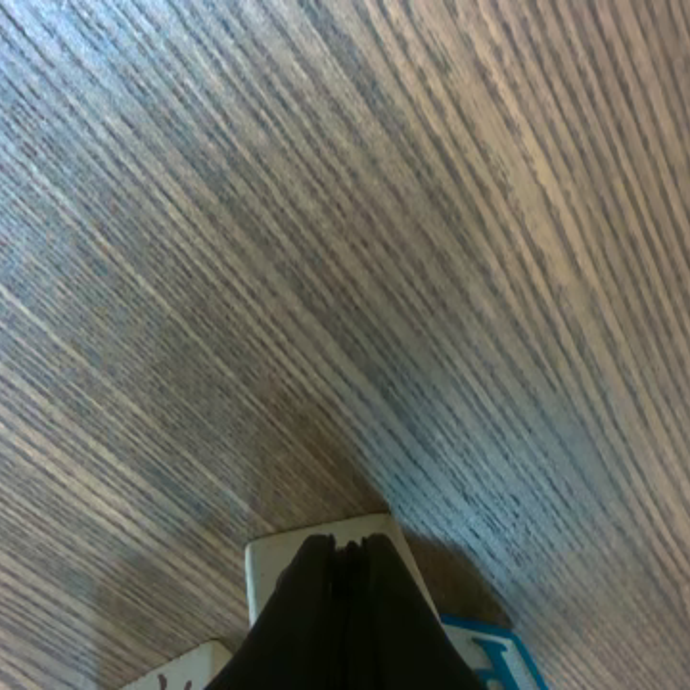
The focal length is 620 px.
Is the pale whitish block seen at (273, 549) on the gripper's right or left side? left
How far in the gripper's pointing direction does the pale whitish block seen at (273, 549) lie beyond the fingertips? 0.018m
